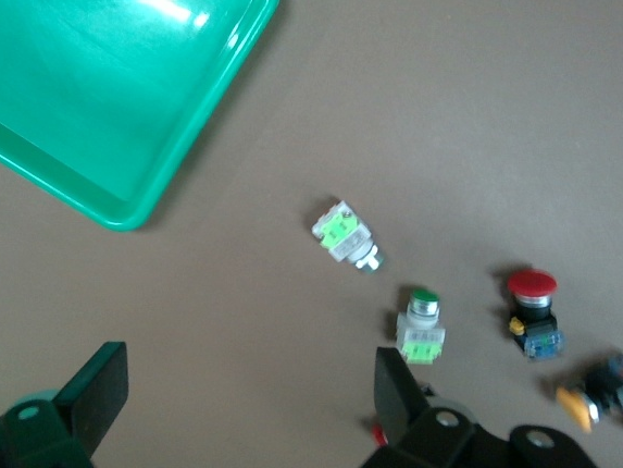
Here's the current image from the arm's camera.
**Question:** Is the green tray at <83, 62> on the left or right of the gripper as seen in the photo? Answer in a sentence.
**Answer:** Measured against the claw, the green tray at <83, 62> lies left.

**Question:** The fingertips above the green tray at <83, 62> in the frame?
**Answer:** No.

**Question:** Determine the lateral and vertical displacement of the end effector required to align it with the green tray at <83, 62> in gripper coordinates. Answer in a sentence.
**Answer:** The alignment correction needed for the green tray at <83, 62> in the gripper frame is 15.4 cm to the left and 17.0 cm up.

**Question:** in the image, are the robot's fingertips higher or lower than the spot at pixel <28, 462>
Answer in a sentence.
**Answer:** In the image, the robot's fingertips appear higher than the spot at pixel <28, 462>.

